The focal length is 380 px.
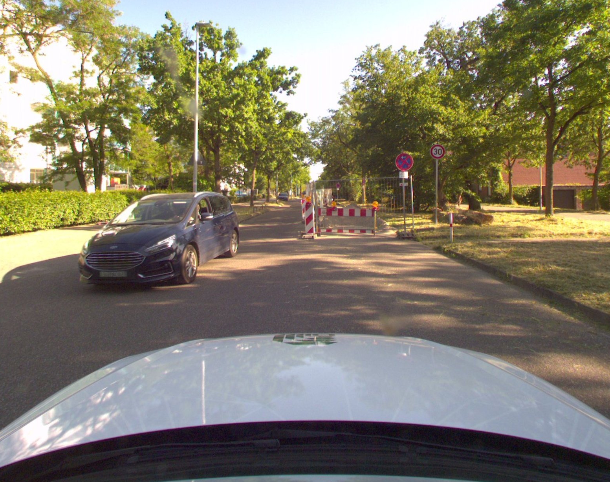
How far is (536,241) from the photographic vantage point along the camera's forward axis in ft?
34.5

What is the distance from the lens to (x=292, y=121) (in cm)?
3384

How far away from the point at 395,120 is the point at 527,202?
23.3 metres

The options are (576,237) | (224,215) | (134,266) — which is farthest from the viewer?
(576,237)

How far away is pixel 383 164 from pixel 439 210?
32.5 ft

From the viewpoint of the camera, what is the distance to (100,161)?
86.8 feet

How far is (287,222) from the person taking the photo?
2066 centimetres

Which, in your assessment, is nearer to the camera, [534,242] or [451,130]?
[534,242]

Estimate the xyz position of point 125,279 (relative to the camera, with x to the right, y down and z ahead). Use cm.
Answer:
(-327, 68, 703)

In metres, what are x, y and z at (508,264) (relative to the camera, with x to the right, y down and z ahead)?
(3.88, 0.41, 7.49)

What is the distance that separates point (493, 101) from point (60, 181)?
2990cm

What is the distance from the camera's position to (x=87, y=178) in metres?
29.7

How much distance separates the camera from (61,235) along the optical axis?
44.8 feet

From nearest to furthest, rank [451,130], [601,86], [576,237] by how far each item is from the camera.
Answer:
[576,237] → [601,86] → [451,130]

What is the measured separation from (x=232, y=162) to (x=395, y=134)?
2439cm

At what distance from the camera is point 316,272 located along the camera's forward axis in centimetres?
751

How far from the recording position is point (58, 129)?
862 inches

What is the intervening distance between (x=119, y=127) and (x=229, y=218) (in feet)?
61.8

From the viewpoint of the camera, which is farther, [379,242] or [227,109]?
[227,109]

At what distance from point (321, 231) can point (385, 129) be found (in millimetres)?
9897

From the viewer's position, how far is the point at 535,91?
46.8ft

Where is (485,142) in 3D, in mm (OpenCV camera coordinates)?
(9181, -4970, 19113)

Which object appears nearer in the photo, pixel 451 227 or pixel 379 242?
pixel 379 242
